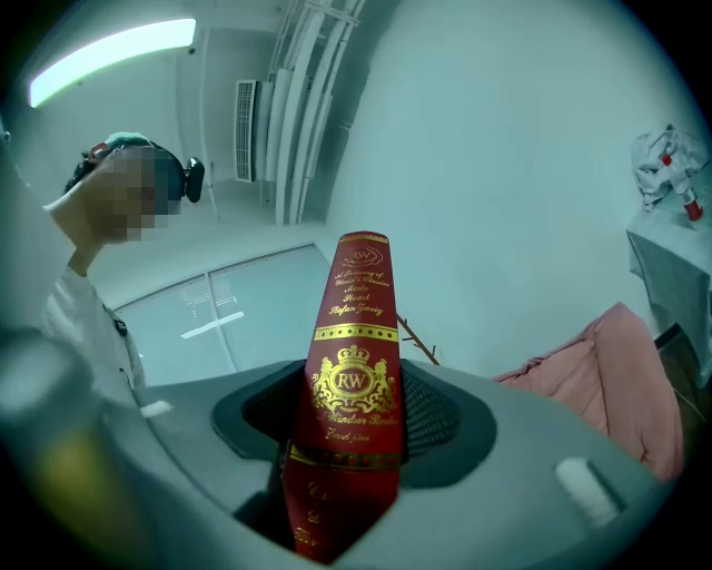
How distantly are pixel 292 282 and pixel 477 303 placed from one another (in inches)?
59.92

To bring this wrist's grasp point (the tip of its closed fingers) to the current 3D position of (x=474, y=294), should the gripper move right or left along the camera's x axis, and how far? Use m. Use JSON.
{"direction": "right", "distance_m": 0.816}

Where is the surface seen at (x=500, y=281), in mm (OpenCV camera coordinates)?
(889, 9, 837)

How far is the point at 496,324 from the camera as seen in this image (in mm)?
905

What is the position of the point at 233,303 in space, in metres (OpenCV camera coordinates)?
(-0.999, 0.197, 1.220)

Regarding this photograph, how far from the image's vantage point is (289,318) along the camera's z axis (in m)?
1.320

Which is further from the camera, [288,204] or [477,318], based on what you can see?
[288,204]

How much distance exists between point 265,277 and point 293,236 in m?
0.637

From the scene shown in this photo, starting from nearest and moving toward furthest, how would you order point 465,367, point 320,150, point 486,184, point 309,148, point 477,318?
point 486,184 → point 477,318 → point 465,367 → point 309,148 → point 320,150

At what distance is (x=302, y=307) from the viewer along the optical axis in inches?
55.60

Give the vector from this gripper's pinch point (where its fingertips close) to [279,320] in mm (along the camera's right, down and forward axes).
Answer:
(-593, 275, 1180)

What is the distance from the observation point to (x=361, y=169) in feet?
4.584

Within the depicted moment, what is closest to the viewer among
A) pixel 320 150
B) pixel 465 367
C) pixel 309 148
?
pixel 465 367

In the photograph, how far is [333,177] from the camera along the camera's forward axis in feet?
5.657

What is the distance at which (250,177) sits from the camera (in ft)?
4.422

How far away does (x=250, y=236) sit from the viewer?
1.666 metres

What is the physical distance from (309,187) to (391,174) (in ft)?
4.579

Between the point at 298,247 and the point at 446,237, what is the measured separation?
1.441 meters

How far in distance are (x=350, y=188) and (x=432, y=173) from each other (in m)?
0.860

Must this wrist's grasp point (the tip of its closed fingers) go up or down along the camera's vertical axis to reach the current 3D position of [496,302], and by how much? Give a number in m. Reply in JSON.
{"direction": "down", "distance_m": 0.091}

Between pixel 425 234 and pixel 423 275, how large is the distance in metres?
0.319

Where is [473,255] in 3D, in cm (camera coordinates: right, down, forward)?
(75.6, -15.3, 93.1)

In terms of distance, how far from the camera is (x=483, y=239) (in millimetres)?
854

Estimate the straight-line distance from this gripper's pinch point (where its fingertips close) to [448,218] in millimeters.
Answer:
1168

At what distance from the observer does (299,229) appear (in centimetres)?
195.9

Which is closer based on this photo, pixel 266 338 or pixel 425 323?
pixel 266 338

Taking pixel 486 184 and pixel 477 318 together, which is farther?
pixel 477 318
